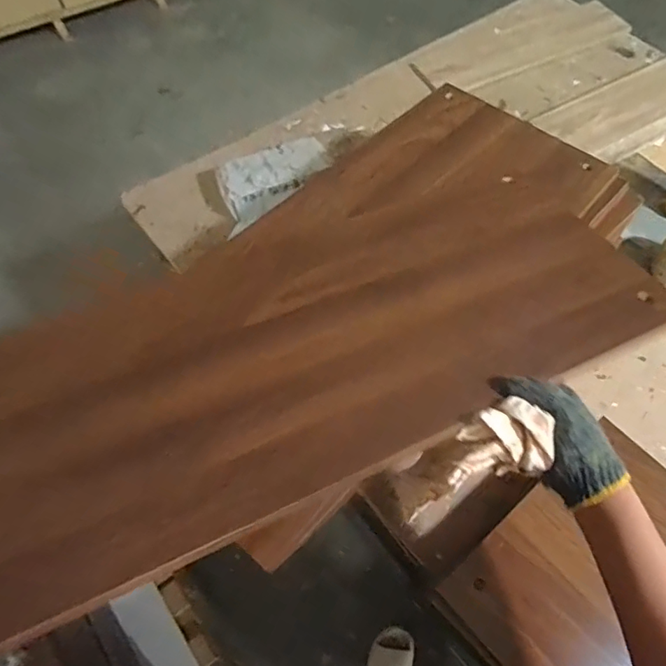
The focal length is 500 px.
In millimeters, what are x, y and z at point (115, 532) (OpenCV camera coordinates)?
(-171, 161, 420)

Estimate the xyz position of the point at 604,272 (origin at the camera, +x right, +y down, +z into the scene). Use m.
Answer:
(0.297, -0.066, 0.512)

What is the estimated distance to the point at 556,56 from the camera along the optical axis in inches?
44.77

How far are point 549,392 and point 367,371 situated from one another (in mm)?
169

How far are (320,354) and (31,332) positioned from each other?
0.335 meters

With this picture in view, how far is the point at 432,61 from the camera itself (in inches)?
44.47

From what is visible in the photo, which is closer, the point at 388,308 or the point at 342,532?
the point at 388,308

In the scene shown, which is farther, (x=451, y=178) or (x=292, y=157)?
(x=292, y=157)

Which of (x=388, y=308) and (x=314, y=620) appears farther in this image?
(x=314, y=620)

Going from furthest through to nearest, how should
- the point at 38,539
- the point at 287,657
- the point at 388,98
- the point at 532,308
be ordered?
1. the point at 287,657
2. the point at 388,98
3. the point at 532,308
4. the point at 38,539

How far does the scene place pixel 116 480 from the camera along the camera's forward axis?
45.2 cm

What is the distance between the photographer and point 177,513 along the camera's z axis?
16.41 inches

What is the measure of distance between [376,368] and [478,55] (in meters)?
0.988

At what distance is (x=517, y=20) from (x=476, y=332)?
1.075 metres

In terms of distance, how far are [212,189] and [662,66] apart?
94.5 cm

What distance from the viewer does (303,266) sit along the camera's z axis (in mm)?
591

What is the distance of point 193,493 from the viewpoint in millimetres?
424

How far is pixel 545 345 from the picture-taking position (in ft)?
1.551

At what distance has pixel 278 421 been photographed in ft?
1.499

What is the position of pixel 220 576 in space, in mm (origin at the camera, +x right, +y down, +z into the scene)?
(-287, 642, 1328)

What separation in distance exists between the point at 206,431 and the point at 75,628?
811 mm

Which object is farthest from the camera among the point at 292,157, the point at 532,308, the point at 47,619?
the point at 292,157

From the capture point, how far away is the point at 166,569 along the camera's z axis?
0.393 meters
